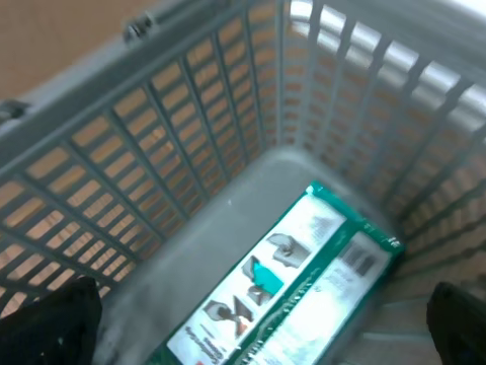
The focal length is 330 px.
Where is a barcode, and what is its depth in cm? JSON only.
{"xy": [354, 254], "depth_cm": 38.7}
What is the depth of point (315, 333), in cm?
35.1
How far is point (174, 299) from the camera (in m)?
0.376
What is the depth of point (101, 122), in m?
0.241
